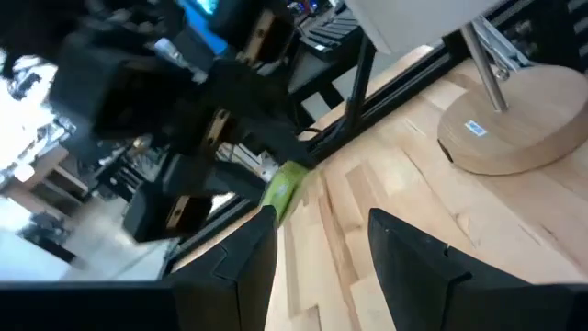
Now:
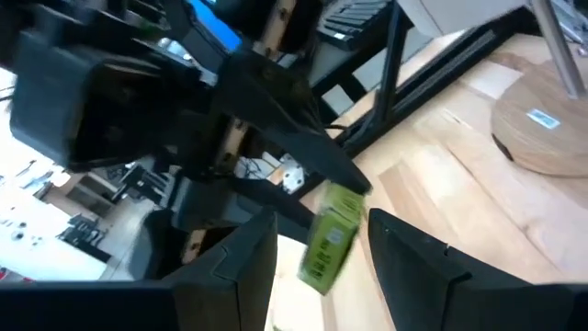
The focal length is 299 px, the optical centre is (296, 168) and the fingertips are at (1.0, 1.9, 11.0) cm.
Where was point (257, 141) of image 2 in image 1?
[235, 130]
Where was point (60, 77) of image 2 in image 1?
[92, 69]
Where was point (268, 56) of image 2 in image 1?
[247, 64]
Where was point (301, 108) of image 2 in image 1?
[274, 106]
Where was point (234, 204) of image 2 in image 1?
[214, 176]
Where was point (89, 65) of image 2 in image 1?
[114, 63]
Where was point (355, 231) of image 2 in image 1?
[295, 187]
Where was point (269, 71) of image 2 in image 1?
[248, 75]
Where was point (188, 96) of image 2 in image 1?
[183, 89]
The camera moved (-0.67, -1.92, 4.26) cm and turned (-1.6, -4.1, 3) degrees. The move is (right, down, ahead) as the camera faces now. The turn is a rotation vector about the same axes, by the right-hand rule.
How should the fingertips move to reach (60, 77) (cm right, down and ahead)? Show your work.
Same point in image 1: (92, 69)
Lens distortion: small
With the camera's turn undone = (92, 69) rotated by (1.6, 4.1, -3) degrees = (115, 74)
Parallax in x = 115 - 60 = 55 px
Pixels from centre = 115 - 296 = -181 px
Depth = (focal length * move right - pixels from centre * move ahead) / parallax = (299 * (-0.67) - (-181) * 4.26) / 55 = (-200.33 - (-771.06)) / 55 = 570.73 / 55 = 10.4 cm
Right of the camera ~ -8.4 cm
Down from the camera ~ -3.2 cm
From the fingertips = (right, down, depth) - fingertips = (-8.4, -3.2, 10.4) - (1.0, 1.9, 11.0) = (-9.4, -5.1, -0.6) cm
Would closing now pinch that exact spot? no
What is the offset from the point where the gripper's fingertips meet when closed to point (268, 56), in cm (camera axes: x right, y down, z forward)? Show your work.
Same point in image 1: (247, 64)
Lens distortion: small
With the camera's turn undone = (247, 64) rotated by (1.6, 4.1, -3) degrees = (263, 58)
Parallax in x = 263 - 268 = -5 px, too small to triangulate
Depth ~ 15.3 cm
Right of the camera = (x - centre x) * depth / focal length = (268 - 296) * 15.3 / 299 = -1.4 cm
Down from the camera = (y - centre y) * depth / focal length = (56 - 168) * 15.3 / 299 = -5.7 cm
From the fingertips = (right, down, depth) - fingertips = (-1.4, -5.7, 15.3) - (1.0, 1.9, 11.0) = (-2.4, -7.6, 4.3) cm
Would closing now pinch that exact spot? no
